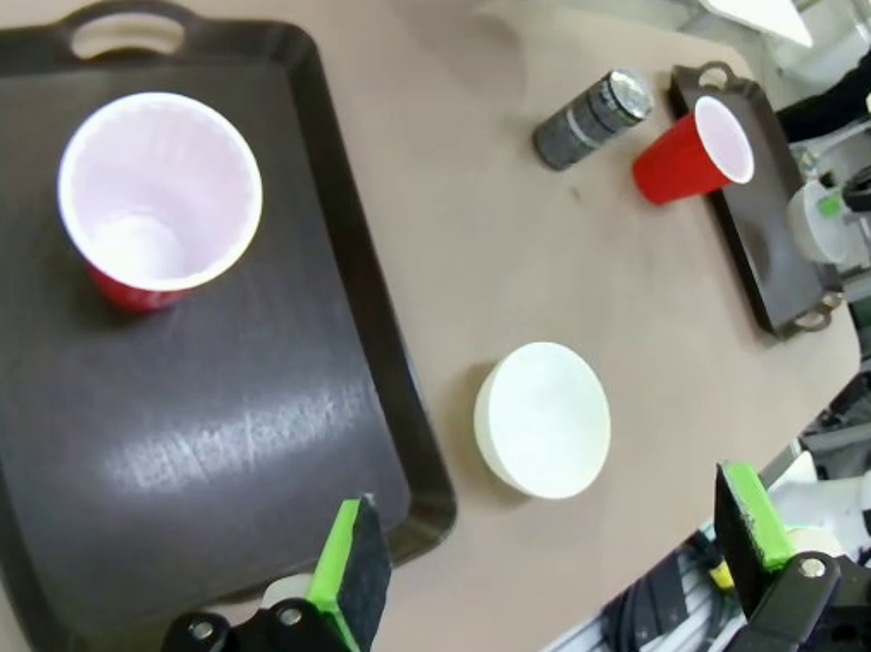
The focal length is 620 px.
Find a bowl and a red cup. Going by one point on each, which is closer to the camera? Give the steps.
Bowl: pixel (543, 410), depth ≈ 43.7 cm
Red cup: pixel (703, 155), depth ≈ 59.1 cm
Comparison: 43.7 < 59.1
Answer: bowl
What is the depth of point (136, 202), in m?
0.323
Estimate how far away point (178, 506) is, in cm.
30.0
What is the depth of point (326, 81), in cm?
43.1
